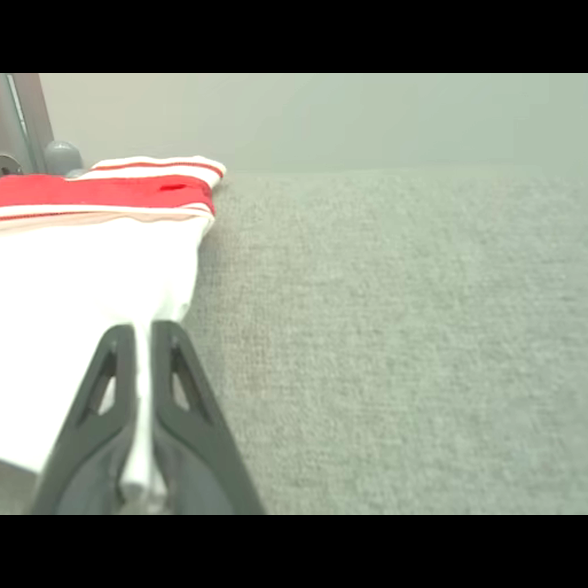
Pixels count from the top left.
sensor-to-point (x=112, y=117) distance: 54.4 cm
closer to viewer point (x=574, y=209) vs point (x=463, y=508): Point (x=463, y=508)
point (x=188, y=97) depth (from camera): 53.9 cm
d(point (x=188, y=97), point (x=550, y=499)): 47.2 cm
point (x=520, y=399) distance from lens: 19.4 cm
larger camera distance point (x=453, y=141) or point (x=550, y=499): Point (x=453, y=141)
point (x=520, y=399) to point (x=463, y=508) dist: 4.8 cm
